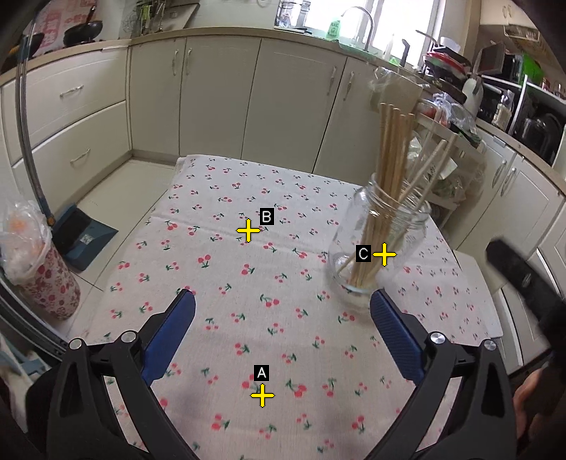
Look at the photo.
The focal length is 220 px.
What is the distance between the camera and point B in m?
0.267 m.
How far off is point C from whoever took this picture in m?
0.200 m.
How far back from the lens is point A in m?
0.133 m.
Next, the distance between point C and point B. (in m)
0.161 m.
